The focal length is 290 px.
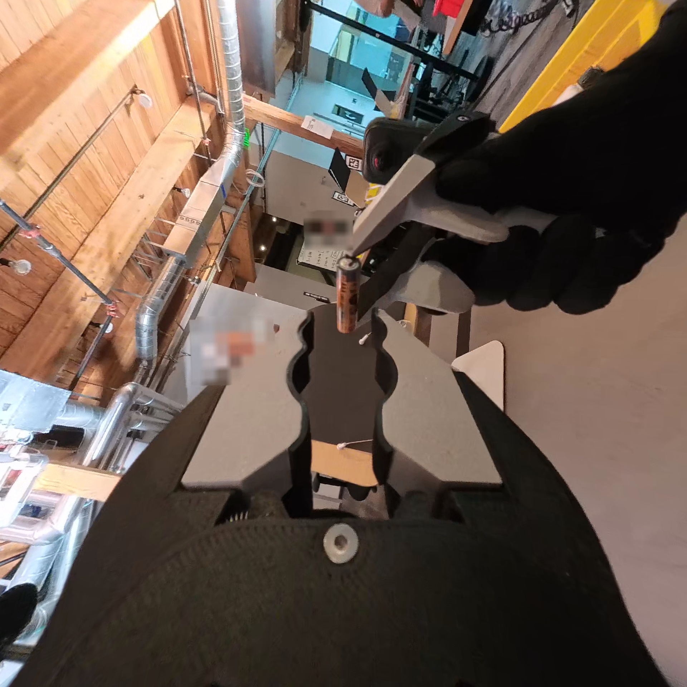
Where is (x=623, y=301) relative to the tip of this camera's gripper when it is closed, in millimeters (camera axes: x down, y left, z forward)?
(-32, -314, 172)

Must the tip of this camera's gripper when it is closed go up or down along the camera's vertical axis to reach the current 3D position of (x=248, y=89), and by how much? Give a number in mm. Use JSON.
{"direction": "up", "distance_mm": 3740}

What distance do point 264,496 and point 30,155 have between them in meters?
3.012

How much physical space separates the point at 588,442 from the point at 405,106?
142.36 inches

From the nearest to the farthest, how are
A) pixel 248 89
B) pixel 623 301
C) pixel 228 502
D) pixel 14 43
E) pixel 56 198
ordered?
pixel 228 502 < pixel 623 301 < pixel 14 43 < pixel 56 198 < pixel 248 89

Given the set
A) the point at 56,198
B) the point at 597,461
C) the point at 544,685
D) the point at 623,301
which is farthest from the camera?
the point at 56,198

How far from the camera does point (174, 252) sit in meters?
3.316

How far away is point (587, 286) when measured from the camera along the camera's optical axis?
0.499ft

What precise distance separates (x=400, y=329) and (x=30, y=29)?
3656 mm

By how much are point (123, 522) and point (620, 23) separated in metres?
0.653

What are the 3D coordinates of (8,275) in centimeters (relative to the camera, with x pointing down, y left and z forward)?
(-54.9, 271.1, 233.2)

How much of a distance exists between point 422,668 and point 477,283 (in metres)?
0.174

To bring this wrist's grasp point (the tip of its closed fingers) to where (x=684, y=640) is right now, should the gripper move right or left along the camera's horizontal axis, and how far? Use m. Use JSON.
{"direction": "right", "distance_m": 0.253}

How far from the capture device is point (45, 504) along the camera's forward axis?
2477 mm

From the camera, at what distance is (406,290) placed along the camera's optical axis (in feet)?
0.575

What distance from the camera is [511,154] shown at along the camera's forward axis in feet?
0.455

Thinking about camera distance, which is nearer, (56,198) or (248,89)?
(56,198)

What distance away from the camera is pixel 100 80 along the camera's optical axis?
2231mm

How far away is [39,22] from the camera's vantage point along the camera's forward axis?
6.735 ft

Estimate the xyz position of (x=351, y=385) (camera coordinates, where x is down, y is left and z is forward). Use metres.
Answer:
(0.075, -0.014, 0.522)

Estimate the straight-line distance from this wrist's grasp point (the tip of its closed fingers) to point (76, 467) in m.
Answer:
3.106

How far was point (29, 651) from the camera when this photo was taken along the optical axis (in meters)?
1.148

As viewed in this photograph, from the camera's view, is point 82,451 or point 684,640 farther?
point 82,451

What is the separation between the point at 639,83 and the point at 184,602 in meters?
0.252

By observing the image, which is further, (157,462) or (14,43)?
(14,43)

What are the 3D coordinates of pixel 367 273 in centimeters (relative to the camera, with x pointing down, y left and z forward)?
(-74.4, -25.8, 308.3)

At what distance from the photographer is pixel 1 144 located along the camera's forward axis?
5.792ft
